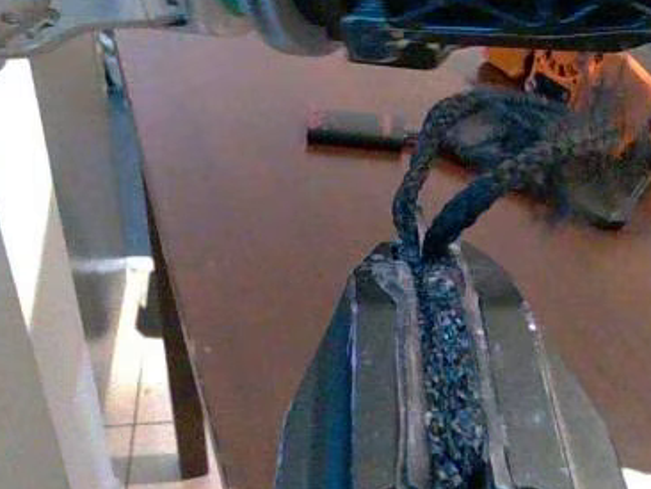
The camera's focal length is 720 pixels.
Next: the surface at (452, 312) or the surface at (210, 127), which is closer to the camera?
the surface at (452, 312)
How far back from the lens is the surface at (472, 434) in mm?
70 mm
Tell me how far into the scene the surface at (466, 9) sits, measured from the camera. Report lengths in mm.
131 mm
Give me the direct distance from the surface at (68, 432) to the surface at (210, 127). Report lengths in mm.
418 mm
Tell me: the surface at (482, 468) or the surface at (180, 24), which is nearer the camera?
the surface at (482, 468)
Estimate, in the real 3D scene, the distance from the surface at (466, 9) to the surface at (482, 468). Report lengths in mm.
91 mm
